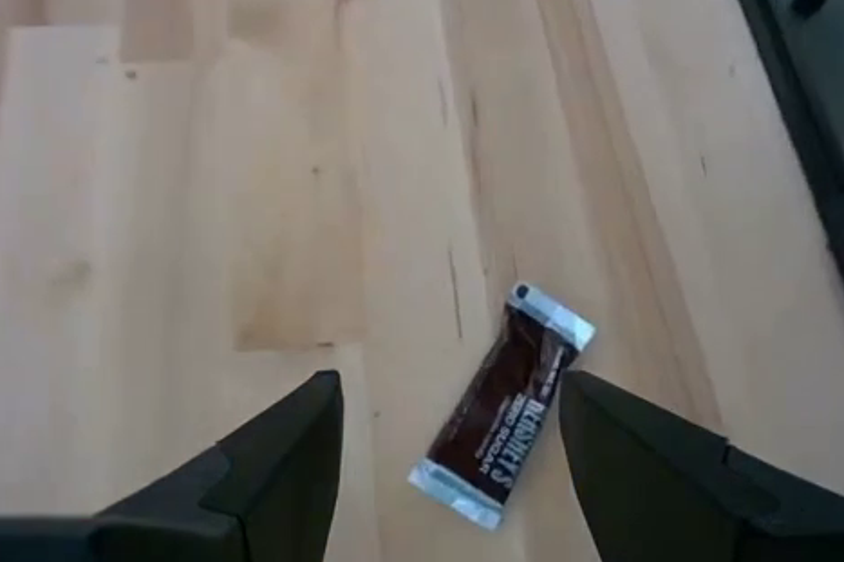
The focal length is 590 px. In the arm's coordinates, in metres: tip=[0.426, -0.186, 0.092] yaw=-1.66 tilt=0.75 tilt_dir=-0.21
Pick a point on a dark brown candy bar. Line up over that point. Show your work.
Dark brown candy bar: pixel (465, 474)
Where the gripper would land: (404, 456)
Offset right in the picture ≈ 0.018 m
Offset up in the picture ≈ -0.006 m
Picture right, in the arm's axes = (cos(yaw), sin(yaw)) = (cos(-1.66), sin(-1.66)) = (-0.089, -0.996)
Picture up, in the arm's axes = (-sin(yaw), cos(yaw)) = (0.996, -0.089)
Move = offset right · picture right + offset up · picture up = 0.018 · (-0.089, -0.996) + (-0.006) · (0.996, -0.089) = (-0.008, -0.017) m
New position = tip + move = (0.426, -0.186) + (-0.008, -0.017) = (0.418, -0.203) m
Length of the move = √((-0.008)² + (-0.017)²) = 0.019 m
Lined up to begin with (within 0.02 m)? 0.019 < 0.02, so yes
